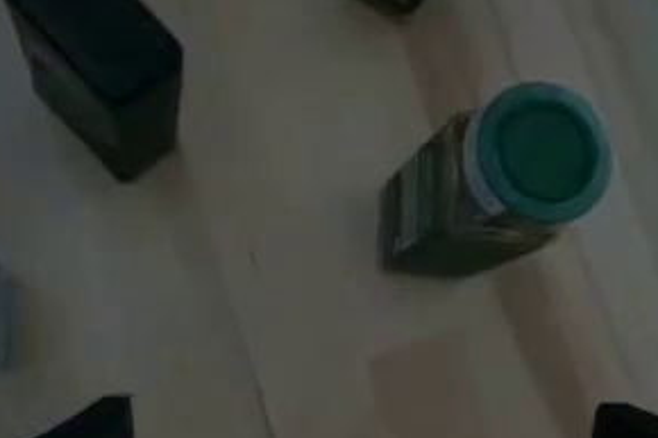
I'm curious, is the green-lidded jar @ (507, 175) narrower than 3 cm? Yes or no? No.
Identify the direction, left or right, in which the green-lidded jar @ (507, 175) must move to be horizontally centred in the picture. Left.
